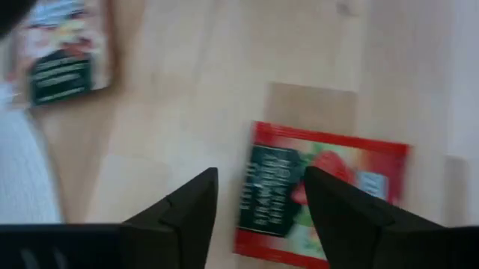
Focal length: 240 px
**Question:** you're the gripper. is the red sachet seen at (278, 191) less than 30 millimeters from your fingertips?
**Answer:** yes

